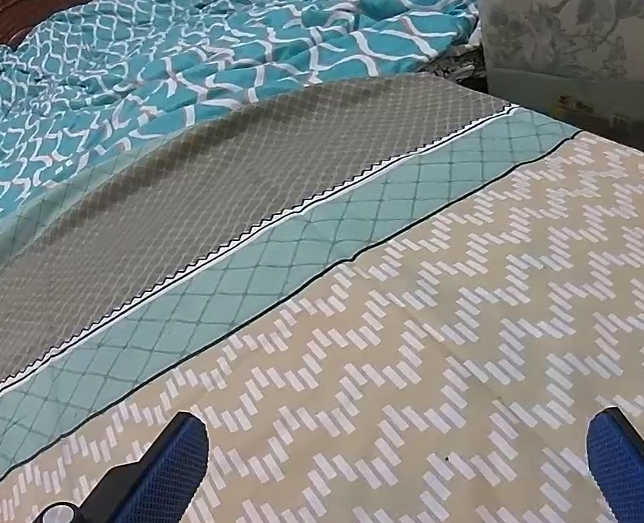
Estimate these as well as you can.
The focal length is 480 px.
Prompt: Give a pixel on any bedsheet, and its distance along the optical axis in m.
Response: (414, 358), 0.234 m

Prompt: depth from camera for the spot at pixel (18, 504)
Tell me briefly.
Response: 0.213 m or so.

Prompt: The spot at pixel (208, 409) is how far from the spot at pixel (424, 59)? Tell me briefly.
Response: Close to 0.547 m.

